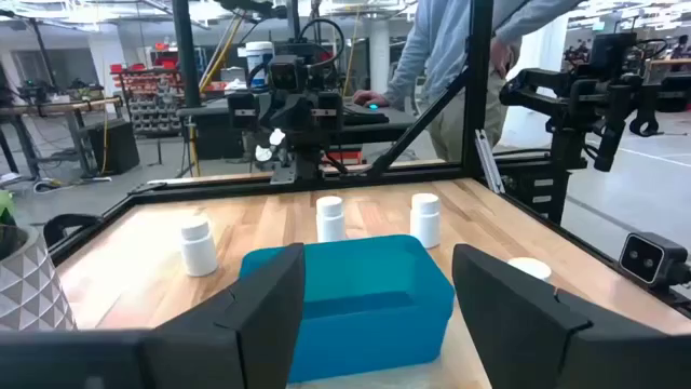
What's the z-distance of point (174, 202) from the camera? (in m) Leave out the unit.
0.907

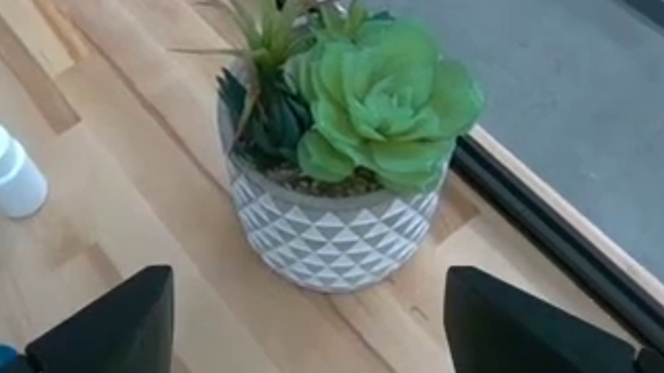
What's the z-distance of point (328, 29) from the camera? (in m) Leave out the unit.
0.342

